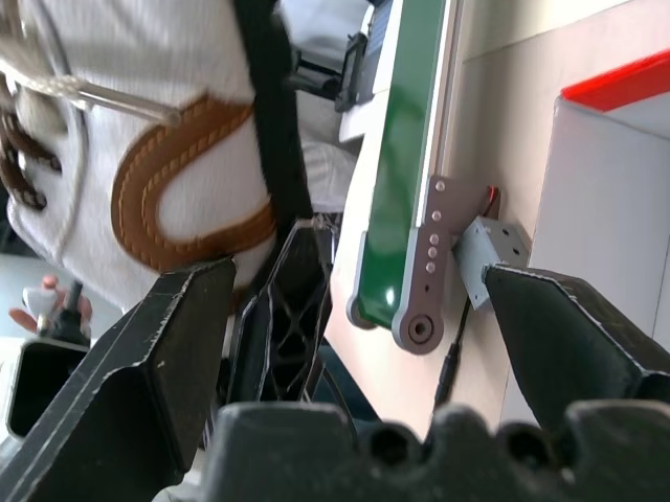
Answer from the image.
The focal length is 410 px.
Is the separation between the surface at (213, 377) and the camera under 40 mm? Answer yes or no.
No.
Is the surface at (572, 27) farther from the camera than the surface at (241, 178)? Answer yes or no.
Yes.
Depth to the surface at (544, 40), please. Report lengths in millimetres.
The camera is 300 mm from the surface at (544, 40).
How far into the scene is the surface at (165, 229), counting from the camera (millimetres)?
Somewhere near 99 mm.
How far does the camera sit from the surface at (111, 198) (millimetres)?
96 mm from the camera.
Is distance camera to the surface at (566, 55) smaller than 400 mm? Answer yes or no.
Yes.
